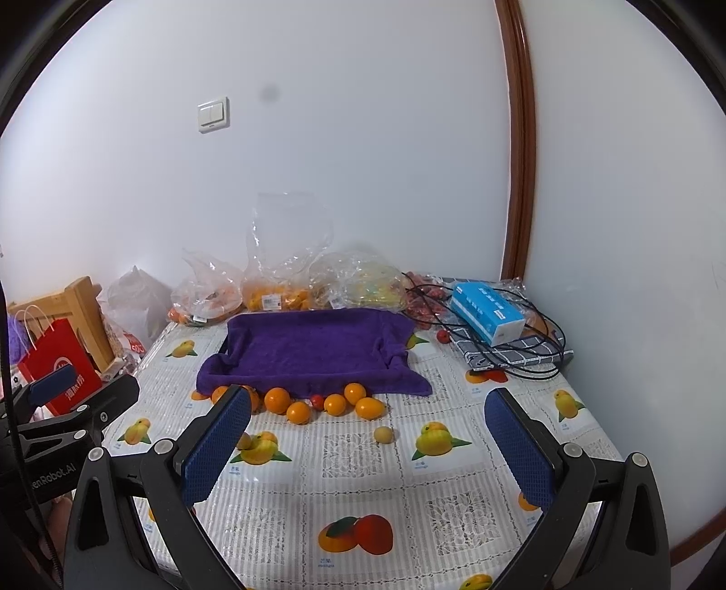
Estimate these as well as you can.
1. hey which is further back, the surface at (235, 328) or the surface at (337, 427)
the surface at (235, 328)
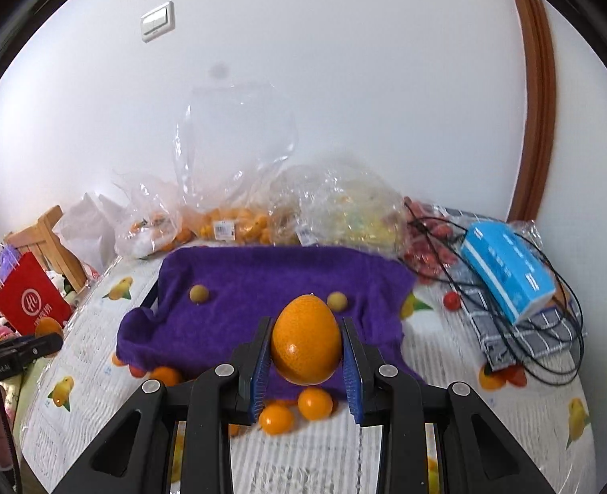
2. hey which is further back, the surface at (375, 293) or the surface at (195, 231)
the surface at (195, 231)
